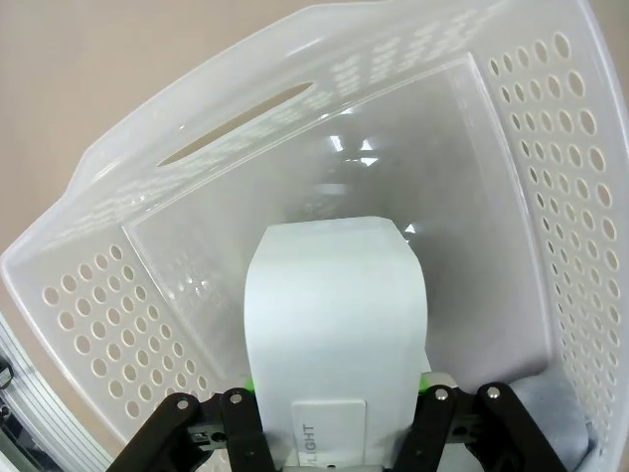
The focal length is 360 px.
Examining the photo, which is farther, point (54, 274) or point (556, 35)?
point (54, 274)

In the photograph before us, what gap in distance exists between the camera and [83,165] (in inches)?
3.34

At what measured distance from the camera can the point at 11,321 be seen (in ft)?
0.687

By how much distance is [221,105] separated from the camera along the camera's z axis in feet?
0.269

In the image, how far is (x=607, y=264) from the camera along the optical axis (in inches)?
4.06

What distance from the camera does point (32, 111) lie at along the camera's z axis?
0.158 m

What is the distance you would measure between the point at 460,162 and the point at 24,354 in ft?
1.132

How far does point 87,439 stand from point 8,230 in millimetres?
200

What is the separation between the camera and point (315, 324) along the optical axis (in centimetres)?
8.5

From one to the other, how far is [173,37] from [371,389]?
0.550 ft

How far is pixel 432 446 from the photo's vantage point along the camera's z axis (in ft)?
0.267

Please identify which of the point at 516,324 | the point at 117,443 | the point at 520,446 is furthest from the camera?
the point at 117,443

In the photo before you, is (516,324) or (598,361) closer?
(598,361)

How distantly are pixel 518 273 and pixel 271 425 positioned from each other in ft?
0.450

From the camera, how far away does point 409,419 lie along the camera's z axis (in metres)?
0.093

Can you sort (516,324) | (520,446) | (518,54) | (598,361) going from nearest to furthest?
(520,446) → (518,54) → (598,361) → (516,324)

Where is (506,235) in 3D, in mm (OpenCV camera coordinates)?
(92, -1, 154)

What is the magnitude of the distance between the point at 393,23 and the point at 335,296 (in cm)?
6.7

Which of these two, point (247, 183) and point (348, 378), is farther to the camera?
point (247, 183)

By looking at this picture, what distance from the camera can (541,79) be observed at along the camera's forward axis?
0.323 ft

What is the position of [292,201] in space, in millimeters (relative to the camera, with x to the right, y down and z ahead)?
(-10, -16, 159)

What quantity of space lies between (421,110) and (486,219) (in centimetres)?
5.8

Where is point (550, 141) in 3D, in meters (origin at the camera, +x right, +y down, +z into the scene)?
(0.089, -0.036, 0.112)
